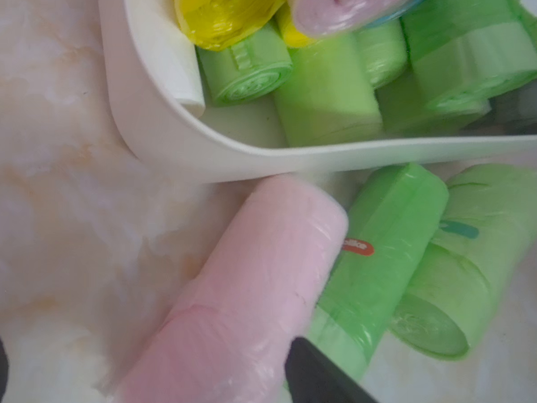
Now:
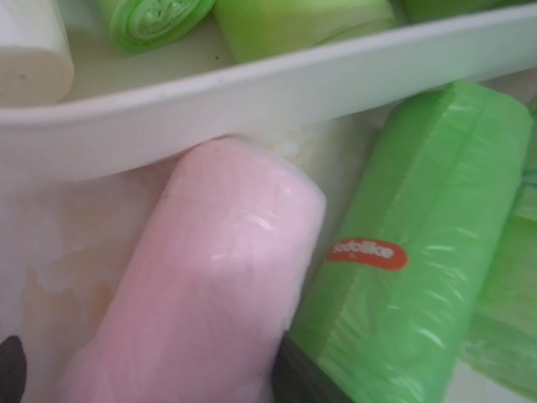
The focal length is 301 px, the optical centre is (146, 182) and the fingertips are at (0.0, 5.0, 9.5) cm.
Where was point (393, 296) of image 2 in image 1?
[364, 268]
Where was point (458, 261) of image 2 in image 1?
[400, 256]
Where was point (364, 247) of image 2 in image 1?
[350, 242]
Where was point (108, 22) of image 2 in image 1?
[220, 88]
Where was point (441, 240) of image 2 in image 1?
[393, 244]
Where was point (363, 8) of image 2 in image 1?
[367, 115]
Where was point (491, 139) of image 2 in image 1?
[425, 197]
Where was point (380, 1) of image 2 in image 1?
[376, 112]
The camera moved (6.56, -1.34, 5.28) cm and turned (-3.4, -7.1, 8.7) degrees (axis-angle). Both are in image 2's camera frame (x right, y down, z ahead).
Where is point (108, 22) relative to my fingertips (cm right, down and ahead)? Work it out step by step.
Match in image 1: (220, 88)
Lens distortion: small
With the camera's turn undone = (220, 88) rotated by (3.4, 7.1, -8.7) degrees = (245, 50)
Parallax in x = 245 - 108 = 137 px
Pixels from centre = 245 - 146 = 99 px
Depth = (focal length * move right - pixels from centre * move ahead) / parallax = (301 * 6.56 - 99 * 5.28) / 137 = (1974.56 - 522.72) / 137 = 1451.84 / 137 = 10.6 cm
Right of the camera: about -1.3 cm
Down from the camera: about -5.3 cm
From the fingertips = (right, down, depth) - fingertips = (-1.3, -5.3, 10.6) - (0.0, 5.0, 9.5) = (-1.3, -10.3, 1.1) cm
Between the fingers? no
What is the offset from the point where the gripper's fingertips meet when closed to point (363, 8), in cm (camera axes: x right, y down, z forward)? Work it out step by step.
Match in image 1: (367, 115)
Lens distortion: small
With the camera's turn undone = (367, 115) rotated by (3.4, 7.1, -8.7) degrees = (419, 47)
Parallax in x = 419 - 363 = 56 px
Pixels from centre = 419 - 146 = 273 px
Depth = (focal length * move right - pixels from centre * move ahead) / parallax = (301 * 6.56 - 273 * 5.28) / 56 = (1974.56 - 1441.44) / 56 = 533.12 / 56 = 9.5 cm
Right of the camera: about 6.8 cm
Down from the camera: about -5.1 cm
From the fingertips = (right, down, depth) - fingertips = (6.8, -5.1, 9.5) - (0.0, 5.0, 9.5) = (6.8, -10.1, 0.0) cm
Between the fingers? no
